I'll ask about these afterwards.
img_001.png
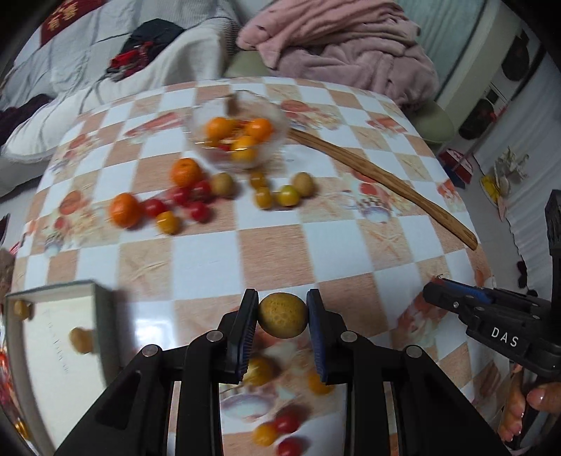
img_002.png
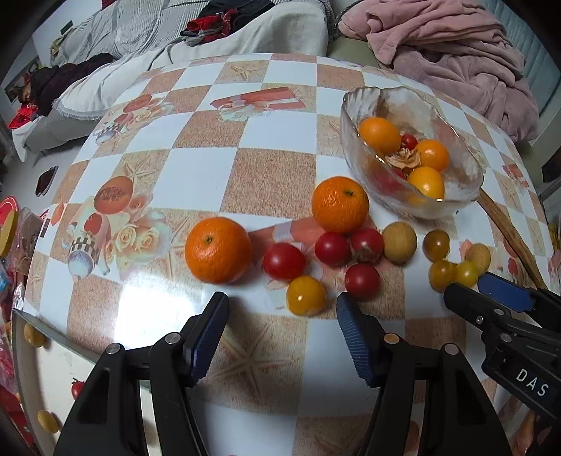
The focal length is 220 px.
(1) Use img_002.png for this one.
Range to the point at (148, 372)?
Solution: 5.9 cm
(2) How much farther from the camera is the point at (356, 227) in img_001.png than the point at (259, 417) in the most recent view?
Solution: 13.7 cm
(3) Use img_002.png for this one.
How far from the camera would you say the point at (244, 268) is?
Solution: 11.5 cm
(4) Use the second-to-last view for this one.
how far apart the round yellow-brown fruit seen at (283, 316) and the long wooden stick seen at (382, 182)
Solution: 24.4 cm
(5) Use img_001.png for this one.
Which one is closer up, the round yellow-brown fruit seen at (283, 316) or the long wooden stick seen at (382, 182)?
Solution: The round yellow-brown fruit
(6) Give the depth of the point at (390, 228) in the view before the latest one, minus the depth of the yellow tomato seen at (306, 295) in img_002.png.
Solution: 13.3 cm
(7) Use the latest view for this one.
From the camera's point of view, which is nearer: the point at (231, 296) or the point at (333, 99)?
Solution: The point at (231, 296)
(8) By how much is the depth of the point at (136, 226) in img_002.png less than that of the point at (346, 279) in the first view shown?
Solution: 6.3 cm
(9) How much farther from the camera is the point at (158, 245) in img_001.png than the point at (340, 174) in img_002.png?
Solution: 2.9 cm
